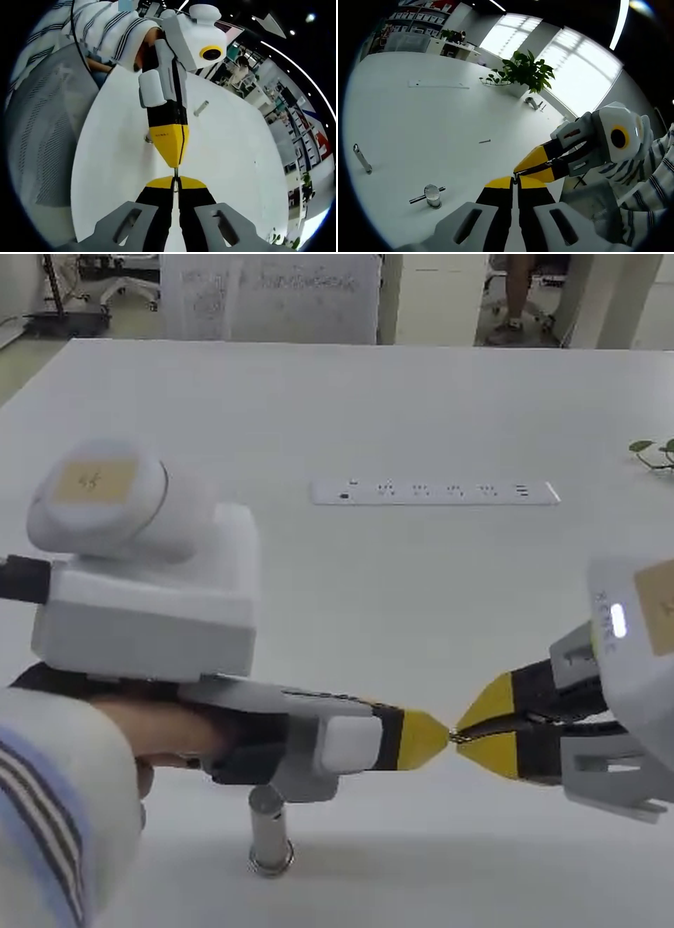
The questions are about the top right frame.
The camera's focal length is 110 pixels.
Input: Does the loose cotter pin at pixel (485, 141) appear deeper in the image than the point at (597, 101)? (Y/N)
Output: N
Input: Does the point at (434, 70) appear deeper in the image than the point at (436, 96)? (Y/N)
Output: Y
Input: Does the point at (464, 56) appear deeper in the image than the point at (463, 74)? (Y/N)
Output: Y
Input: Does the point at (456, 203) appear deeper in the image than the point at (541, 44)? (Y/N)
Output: N
